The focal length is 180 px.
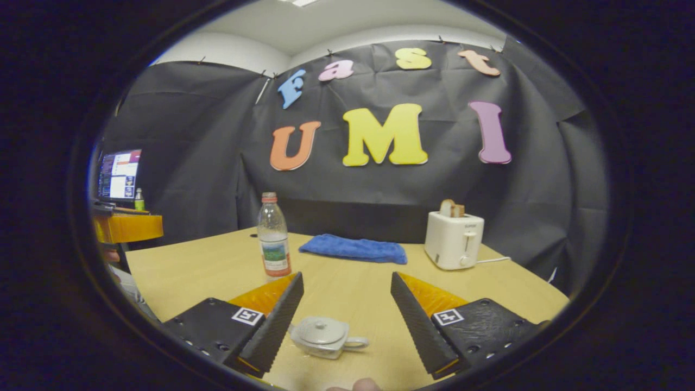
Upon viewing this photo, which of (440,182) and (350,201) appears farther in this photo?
(350,201)

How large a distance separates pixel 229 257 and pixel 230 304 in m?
0.494

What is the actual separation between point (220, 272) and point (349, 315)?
0.347m

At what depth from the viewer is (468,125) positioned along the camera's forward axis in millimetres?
504

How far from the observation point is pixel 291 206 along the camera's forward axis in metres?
0.812

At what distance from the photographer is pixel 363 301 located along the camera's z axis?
0.945 feet

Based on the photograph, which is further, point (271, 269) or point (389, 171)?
point (389, 171)

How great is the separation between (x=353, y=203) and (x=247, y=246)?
46.9 centimetres

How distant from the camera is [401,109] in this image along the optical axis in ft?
2.073

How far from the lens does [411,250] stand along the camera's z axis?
0.592 m

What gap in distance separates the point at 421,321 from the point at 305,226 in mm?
768

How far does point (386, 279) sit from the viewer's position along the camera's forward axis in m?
0.380

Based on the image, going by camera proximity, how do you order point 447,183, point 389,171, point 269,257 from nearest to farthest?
1. point 269,257
2. point 447,183
3. point 389,171

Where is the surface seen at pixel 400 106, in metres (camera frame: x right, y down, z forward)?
(0.224, -0.467, 0.632)

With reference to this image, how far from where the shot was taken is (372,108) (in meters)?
0.690

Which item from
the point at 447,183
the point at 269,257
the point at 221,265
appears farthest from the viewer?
the point at 447,183

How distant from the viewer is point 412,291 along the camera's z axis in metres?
0.105

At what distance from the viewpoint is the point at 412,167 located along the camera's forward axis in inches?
24.66

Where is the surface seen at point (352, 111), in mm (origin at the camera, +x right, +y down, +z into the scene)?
(12, -484, 724)

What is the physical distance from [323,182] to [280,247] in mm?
507

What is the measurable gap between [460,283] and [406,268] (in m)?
0.169

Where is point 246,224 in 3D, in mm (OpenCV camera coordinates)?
(-646, 171, 934)

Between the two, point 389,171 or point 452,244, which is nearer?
point 452,244
